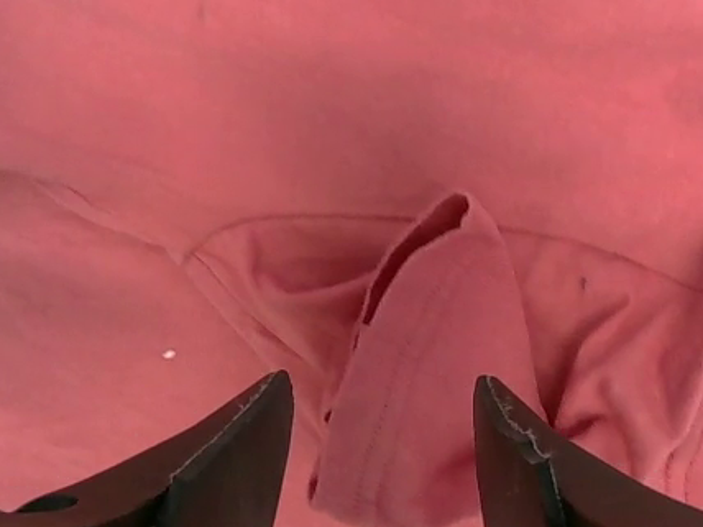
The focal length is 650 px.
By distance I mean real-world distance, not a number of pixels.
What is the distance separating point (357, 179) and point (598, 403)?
0.114 meters

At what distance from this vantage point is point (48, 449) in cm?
26.8

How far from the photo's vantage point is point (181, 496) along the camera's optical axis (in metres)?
0.080

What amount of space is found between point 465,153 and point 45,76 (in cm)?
15.3

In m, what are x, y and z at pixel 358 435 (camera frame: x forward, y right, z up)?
(0.184, 0.002, -0.050)

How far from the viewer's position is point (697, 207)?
0.214 m

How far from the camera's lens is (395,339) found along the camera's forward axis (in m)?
0.188

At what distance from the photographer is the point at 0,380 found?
266 millimetres

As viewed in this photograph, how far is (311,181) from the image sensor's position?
0.235 meters

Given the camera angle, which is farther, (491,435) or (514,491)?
(491,435)

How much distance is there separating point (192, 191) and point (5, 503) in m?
0.158

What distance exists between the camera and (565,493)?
0.257ft

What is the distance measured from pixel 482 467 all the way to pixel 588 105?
14.1 cm

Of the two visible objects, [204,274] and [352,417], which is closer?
[352,417]

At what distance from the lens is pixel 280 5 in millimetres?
229

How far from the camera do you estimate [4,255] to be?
258 mm

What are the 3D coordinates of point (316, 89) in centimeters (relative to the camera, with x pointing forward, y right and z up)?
(23.0, -1.2, 6.0)

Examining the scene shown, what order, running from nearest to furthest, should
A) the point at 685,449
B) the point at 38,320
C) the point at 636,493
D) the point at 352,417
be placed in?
1. the point at 636,493
2. the point at 352,417
3. the point at 685,449
4. the point at 38,320

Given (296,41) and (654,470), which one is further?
(296,41)

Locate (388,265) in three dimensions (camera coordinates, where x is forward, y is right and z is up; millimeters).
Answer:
(201, 12, -1)

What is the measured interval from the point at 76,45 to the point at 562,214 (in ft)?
0.596

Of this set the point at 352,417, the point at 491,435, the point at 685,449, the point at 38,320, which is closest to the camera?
the point at 491,435

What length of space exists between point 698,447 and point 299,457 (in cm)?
15.3
